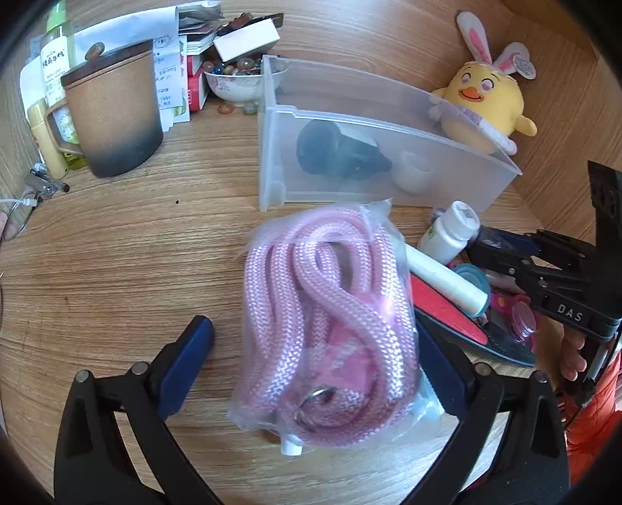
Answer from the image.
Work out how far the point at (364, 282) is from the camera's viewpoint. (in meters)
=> 0.101 metres
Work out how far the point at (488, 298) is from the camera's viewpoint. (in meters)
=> 0.132 metres
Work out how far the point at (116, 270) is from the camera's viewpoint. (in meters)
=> 0.117 metres
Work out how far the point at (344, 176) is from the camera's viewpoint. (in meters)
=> 0.157 metres
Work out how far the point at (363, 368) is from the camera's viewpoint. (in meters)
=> 0.080 metres
